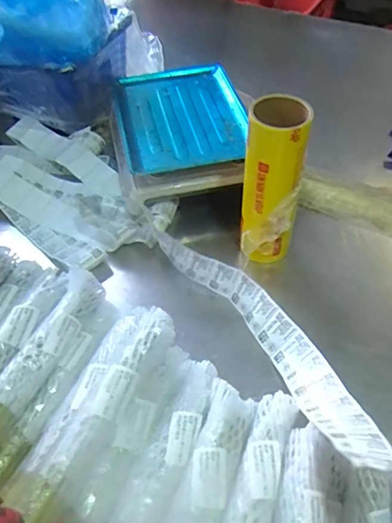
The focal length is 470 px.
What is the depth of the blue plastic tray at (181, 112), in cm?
90.0
